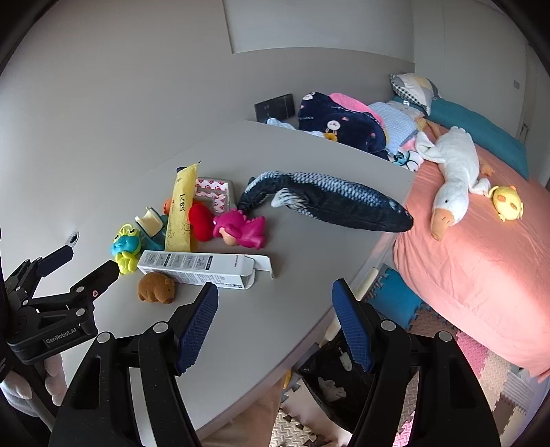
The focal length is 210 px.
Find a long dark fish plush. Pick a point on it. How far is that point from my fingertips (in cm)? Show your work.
Where the fingertips would meet: at (276, 289), depth: about 12.9 cm
Long dark fish plush: at (329, 203), depth: about 21.5 cm
Ahead = object depth - fingertip depth = 21.5 - 12.9 = 8.6 cm
Right of the fingertips: about 5.6 cm
Down from the fingertips: about -6.6 cm
Distance = sqrt(ahead^2 + right^2 + down^2) = sqrt(8.6^2 + 5.6^2 + (-6.6)^2) = 12.2 cm
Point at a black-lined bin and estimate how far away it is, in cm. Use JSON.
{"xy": [329, 388], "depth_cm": 63.5}
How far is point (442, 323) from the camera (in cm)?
72.2
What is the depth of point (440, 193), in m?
0.581
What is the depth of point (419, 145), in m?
0.750
